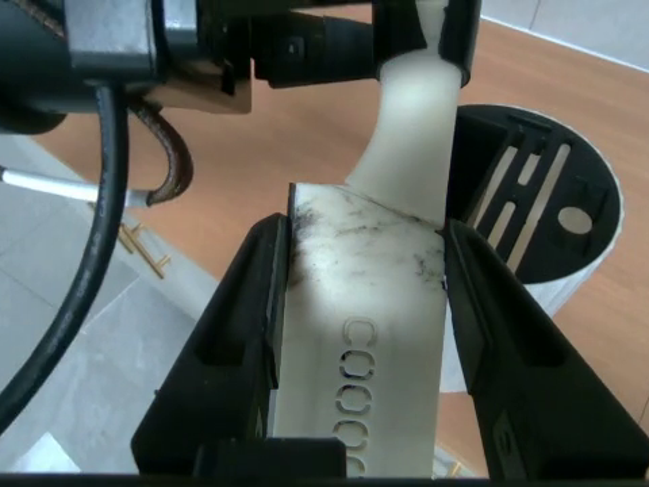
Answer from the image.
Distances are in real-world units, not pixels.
pixel (2,334) / pixel (203,376) distance: 133.7 cm
pixel (208,122) / pixel (95,456) distance: 107.1 cm
pixel (402,451) / pixel (399,75) distance: 11.1 cm
pixel (203,376) distance to camera: 8.1 cm
camera-to-pixel (399,75) distance: 13.8 cm
pixel (223,194) camera distance: 57.6 cm
pixel (95,456) depth estimate: 123.7 cm
